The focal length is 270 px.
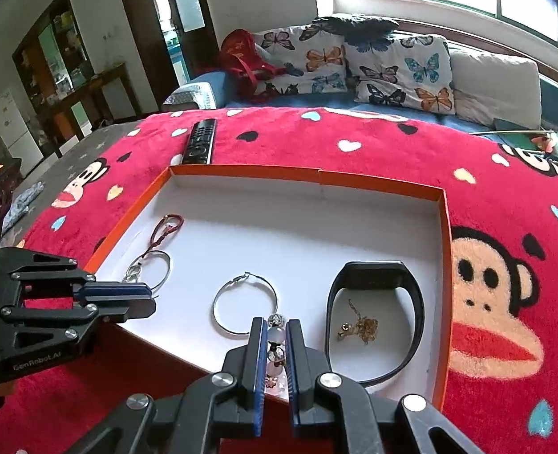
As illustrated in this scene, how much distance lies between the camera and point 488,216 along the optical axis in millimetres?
219

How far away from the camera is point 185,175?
30.7cm

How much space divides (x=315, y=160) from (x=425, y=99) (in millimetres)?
1237

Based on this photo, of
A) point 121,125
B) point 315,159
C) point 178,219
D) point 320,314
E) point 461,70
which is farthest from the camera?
point 461,70

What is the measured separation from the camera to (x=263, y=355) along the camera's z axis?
9.2cm

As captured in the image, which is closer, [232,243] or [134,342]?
[134,342]

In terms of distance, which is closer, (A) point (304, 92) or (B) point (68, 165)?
(B) point (68, 165)

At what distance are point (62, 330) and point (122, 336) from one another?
0.082 m

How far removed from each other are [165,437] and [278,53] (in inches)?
67.35

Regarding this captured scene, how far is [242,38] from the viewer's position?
135.7 centimetres

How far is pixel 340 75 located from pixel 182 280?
1.552 m

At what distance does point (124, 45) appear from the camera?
185.4cm

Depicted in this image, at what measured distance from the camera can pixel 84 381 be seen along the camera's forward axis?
0.519ft

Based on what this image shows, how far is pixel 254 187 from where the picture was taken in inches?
11.14

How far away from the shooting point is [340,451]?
5.0cm

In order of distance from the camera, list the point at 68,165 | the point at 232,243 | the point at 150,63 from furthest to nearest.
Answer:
the point at 150,63
the point at 68,165
the point at 232,243

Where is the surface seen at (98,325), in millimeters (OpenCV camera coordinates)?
(-117, 61, 140)

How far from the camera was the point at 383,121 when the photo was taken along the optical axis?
37.4 centimetres

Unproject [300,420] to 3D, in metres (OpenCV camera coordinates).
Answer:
(0.006, 0.054, 0.063)

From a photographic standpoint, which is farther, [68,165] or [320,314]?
[68,165]

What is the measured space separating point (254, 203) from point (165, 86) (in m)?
2.690

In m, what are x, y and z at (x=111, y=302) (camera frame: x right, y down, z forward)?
(-0.113, 0.048, 0.154)

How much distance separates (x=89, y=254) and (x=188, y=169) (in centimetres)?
15.9
